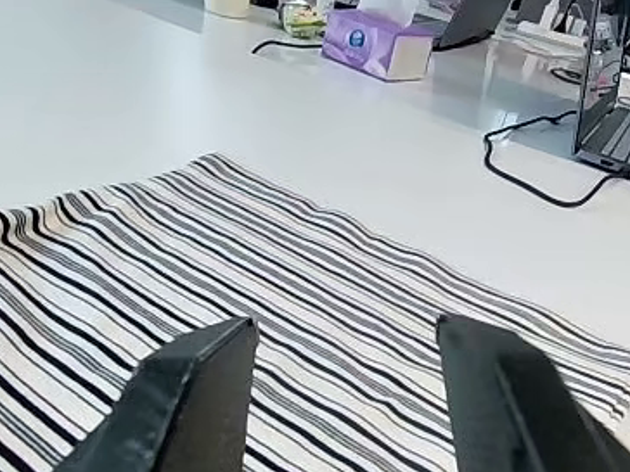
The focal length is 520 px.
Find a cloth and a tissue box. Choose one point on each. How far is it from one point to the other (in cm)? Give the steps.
Cloth: pixel (0, 353), depth ≈ 21.6 cm
Tissue box: pixel (366, 42), depth ≈ 69.8 cm
Offset across the image ≈ 39.6 cm
Depth offset = 69.8 - 21.6 = 48.2 cm
Total distance = sqrt(offset across the image^2 + depth offset^2) = sqrt(39.6^2 + 48.2^2) = 62.4 cm
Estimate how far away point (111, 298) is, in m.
0.255
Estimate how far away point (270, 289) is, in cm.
28.6
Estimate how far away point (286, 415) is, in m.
0.220
